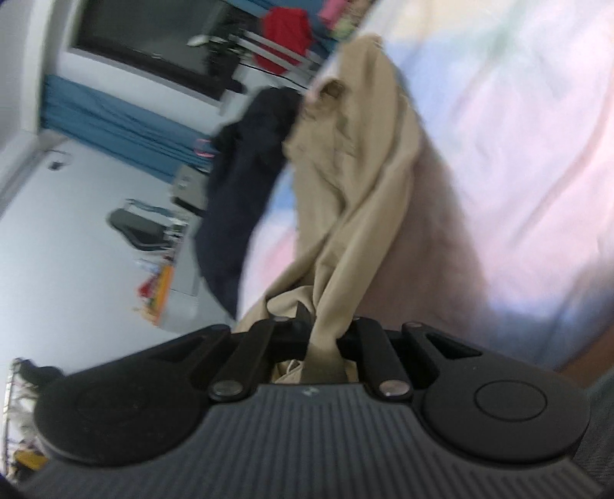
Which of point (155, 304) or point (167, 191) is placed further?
point (167, 191)

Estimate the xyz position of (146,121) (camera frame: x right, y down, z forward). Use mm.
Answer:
(-1252, -901, 1743)

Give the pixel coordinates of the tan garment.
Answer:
(353, 184)

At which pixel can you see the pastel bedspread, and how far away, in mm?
(518, 154), 194 mm

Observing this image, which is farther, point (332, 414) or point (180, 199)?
point (180, 199)

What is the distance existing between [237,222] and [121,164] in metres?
1.986

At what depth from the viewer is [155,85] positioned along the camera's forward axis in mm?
1627

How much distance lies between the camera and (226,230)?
0.639 m

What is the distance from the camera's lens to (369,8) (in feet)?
3.078

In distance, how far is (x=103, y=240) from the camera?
62.16 inches

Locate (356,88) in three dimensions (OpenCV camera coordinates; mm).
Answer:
(66, -233, 389)

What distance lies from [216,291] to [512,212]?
0.671m

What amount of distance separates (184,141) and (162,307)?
1321mm

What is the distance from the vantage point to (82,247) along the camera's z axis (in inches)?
57.29

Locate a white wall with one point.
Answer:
(58, 250)

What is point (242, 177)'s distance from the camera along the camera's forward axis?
625mm

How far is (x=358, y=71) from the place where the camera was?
39.0 centimetres

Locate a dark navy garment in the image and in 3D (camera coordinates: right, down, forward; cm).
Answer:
(246, 184), at (-15.1, -12.8, 62.9)

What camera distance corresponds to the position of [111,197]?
5.654 feet

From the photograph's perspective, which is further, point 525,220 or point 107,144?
point 107,144

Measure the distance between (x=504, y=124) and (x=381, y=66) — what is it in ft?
0.738
